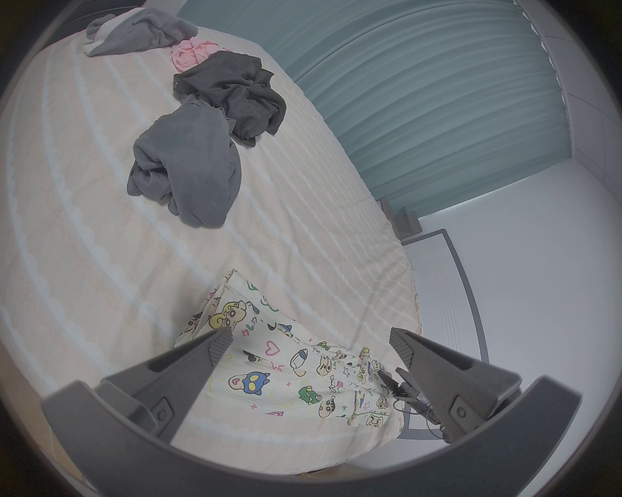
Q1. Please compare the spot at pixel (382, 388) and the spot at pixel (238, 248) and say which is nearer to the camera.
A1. The spot at pixel (238, 248).

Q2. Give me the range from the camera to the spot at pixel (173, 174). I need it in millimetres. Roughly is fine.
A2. 141 millimetres.

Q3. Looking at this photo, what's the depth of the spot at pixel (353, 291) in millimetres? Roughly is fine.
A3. 483 millimetres.

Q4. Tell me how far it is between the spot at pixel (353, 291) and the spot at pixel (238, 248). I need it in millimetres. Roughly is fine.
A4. 361 millimetres.

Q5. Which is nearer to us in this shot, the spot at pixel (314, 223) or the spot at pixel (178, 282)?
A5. The spot at pixel (178, 282).

